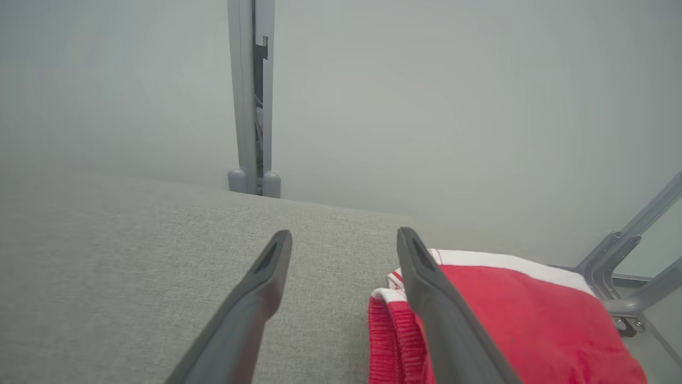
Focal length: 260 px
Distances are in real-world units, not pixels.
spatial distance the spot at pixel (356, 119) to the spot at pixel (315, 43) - 152 millimetres.
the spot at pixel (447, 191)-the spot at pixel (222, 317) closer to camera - The spot at pixel (222, 317).
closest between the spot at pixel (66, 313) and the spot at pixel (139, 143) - The spot at pixel (66, 313).
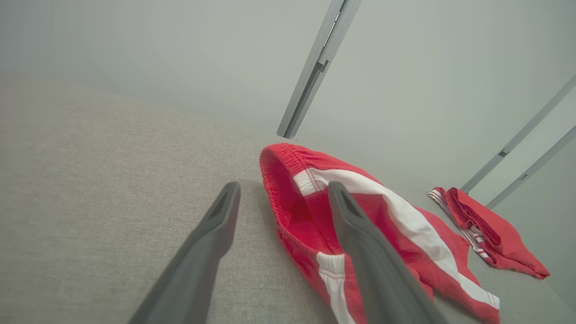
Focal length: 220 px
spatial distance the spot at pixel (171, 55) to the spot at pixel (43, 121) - 411 millimetres.
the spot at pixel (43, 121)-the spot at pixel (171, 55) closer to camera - The spot at pixel (43, 121).
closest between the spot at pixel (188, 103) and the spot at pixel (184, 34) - The spot at pixel (184, 34).
